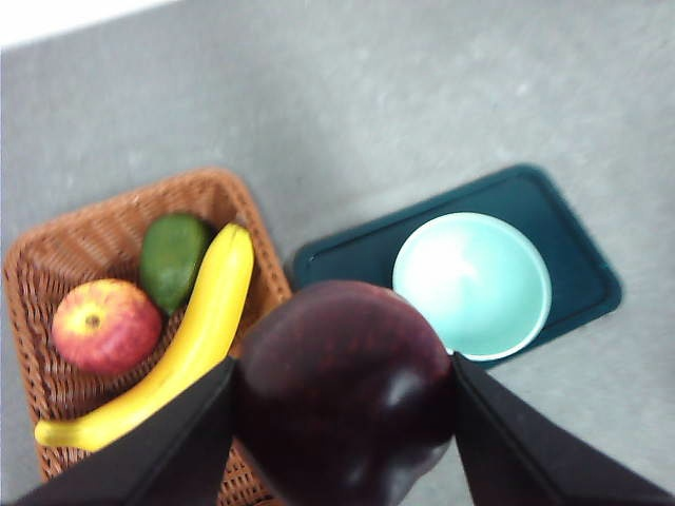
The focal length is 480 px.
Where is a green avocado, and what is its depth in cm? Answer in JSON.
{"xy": [171, 258], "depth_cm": 37.5}
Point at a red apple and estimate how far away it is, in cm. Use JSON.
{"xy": [107, 326], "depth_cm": 34.3}
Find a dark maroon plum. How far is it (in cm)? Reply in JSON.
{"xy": [343, 395], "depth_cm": 9.6}
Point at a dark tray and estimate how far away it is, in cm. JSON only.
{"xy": [570, 248], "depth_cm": 45.2}
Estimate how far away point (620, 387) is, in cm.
40.7
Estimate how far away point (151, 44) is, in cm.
54.1
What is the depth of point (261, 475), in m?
0.103
